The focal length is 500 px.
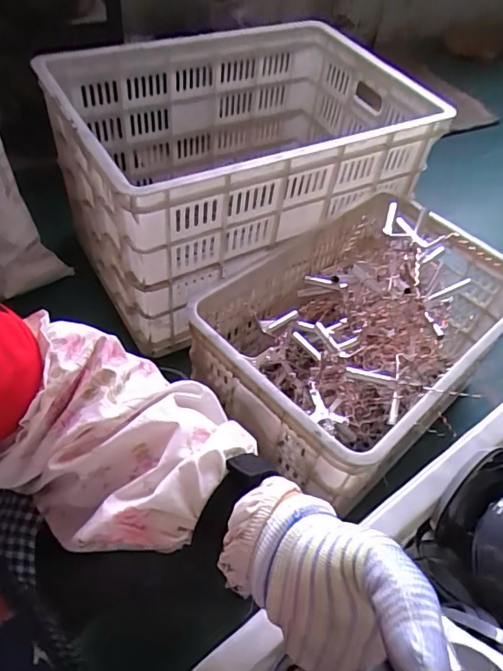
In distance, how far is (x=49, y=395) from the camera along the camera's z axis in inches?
12.50

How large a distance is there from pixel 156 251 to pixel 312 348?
0.947ft

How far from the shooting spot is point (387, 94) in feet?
3.493

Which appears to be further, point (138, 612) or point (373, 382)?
point (373, 382)

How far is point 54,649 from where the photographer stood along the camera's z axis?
392 mm

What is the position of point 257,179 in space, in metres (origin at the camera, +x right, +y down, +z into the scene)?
(0.010, -0.247, 0.793)

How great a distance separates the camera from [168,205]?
0.730m

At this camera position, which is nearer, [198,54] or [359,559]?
[359,559]

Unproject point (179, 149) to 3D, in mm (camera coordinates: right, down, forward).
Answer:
(-163, -421, 1134)

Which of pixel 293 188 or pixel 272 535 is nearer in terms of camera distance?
pixel 272 535

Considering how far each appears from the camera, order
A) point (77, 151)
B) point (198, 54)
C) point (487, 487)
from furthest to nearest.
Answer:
point (198, 54) → point (77, 151) → point (487, 487)

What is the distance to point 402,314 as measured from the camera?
856 mm

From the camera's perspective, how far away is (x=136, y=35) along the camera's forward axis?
4.135 ft

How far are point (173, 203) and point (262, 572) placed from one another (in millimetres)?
567

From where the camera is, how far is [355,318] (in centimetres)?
86.0

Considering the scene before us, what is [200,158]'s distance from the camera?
3.941ft

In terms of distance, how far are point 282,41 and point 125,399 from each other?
3.576 ft

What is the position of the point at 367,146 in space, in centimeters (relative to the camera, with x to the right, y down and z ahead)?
(20.8, -33.9, 89.9)

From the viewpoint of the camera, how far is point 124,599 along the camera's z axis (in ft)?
1.781

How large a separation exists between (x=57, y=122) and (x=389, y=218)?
1.990 feet

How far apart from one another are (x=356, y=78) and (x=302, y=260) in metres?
0.436

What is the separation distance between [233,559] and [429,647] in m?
0.129

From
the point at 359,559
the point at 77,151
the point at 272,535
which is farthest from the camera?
the point at 77,151
